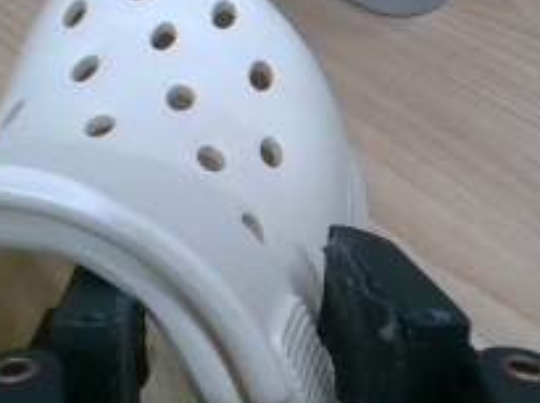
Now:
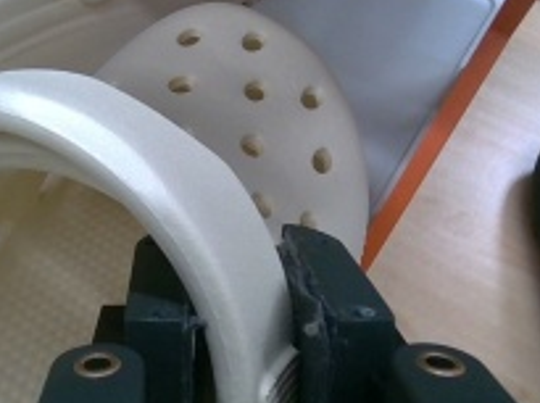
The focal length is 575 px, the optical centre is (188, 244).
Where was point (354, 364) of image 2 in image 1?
on the gripper
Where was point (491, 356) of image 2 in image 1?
out of view
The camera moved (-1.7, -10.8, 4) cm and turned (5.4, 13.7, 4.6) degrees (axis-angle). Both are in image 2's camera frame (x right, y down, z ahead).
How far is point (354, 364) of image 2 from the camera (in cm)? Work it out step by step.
Match in image 1: it moves with the camera, so can't triangulate
Depth ≈ 7.6 cm
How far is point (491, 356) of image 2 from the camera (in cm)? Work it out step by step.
Match in image 1: out of view, so can't triangulate
Depth ≈ 20.7 cm
